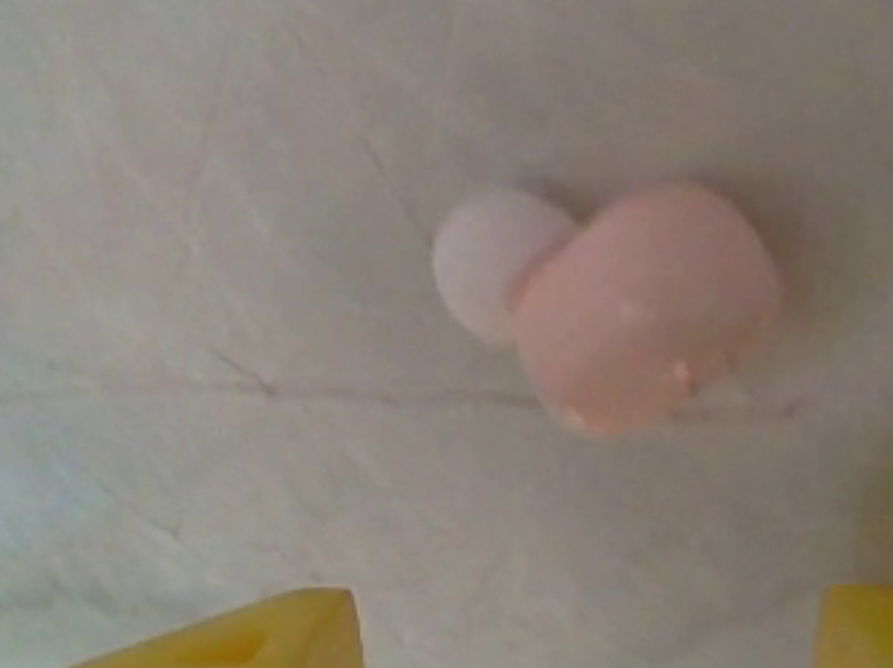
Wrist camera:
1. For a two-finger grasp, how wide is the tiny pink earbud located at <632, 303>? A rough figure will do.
2cm
